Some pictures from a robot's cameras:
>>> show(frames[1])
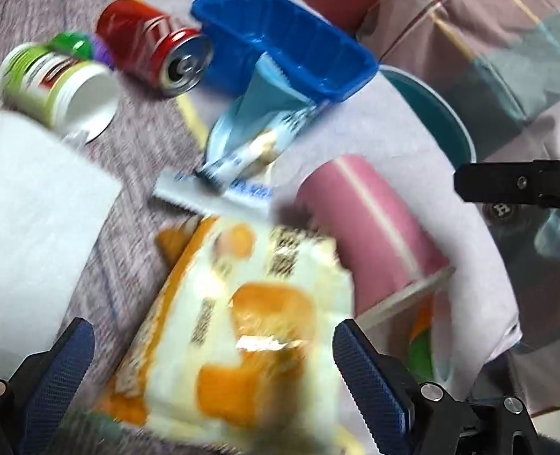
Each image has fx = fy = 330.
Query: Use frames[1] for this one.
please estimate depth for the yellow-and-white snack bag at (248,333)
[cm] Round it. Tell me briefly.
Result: 14 centimetres.
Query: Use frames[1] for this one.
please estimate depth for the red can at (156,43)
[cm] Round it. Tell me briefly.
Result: Estimated at 20 centimetres.
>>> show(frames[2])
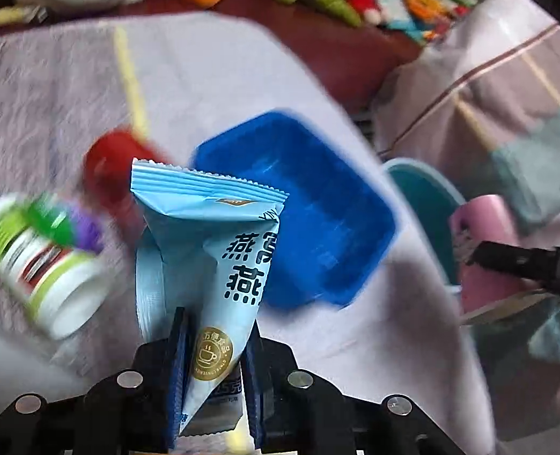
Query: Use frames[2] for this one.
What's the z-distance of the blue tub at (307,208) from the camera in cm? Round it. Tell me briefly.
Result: Maybe 30 centimetres.
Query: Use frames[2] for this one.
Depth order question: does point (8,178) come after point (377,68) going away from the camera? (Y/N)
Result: N
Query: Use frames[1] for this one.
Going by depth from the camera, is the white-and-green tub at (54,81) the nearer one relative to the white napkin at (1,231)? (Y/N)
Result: N
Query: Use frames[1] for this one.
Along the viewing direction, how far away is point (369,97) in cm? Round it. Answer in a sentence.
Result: The depth is 32 centimetres.
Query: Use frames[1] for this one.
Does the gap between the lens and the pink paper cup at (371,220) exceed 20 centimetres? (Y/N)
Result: N
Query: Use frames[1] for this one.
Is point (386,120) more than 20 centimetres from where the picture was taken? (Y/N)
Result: Y
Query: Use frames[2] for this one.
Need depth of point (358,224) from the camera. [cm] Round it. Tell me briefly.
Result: Depth: 29 centimetres.
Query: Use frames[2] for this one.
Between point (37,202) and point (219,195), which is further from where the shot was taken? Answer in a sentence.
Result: The more distant is point (37,202).
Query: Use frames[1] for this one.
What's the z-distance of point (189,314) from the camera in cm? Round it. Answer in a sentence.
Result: I'd say 13 centimetres.
